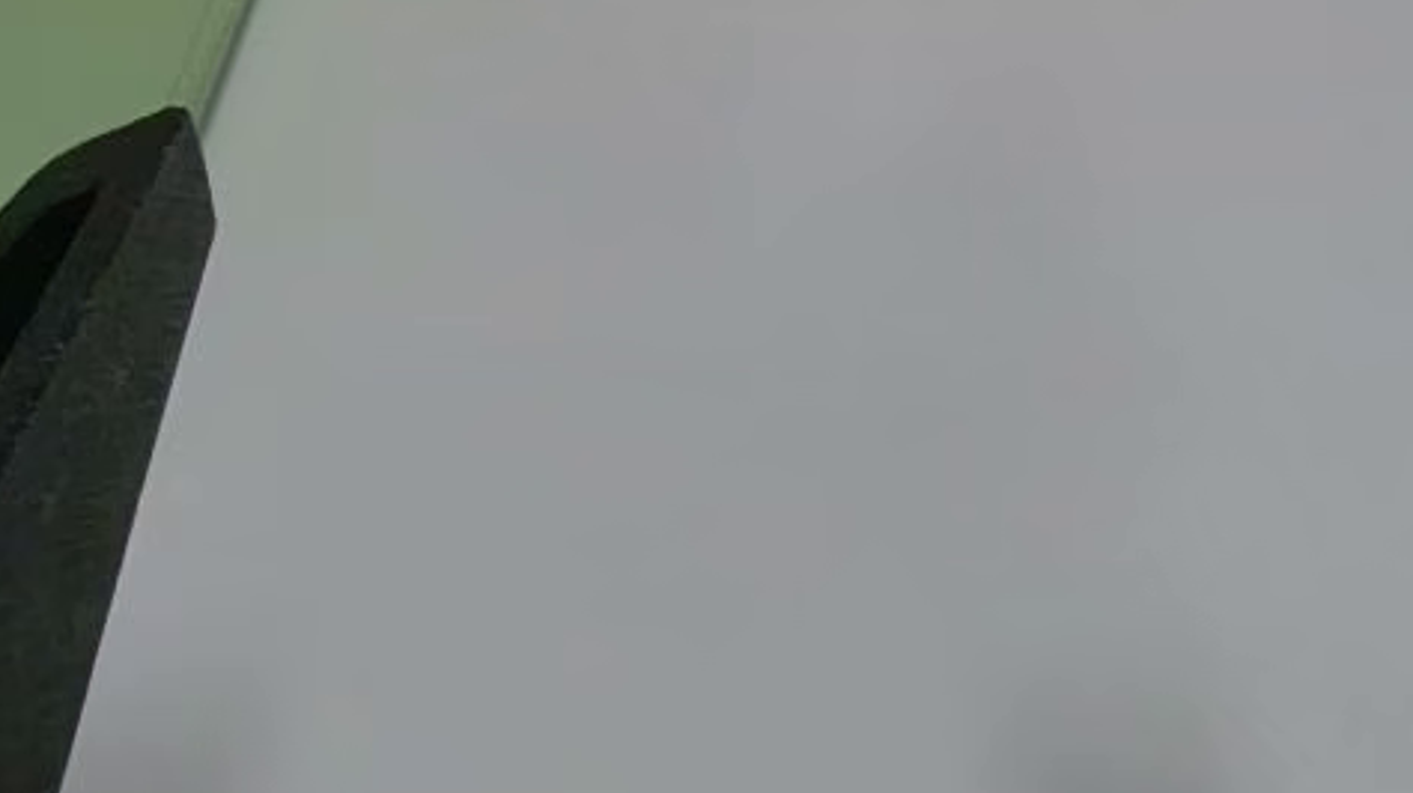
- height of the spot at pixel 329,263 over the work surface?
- ~0.0 centimeters
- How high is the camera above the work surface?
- ~18.6 centimeters
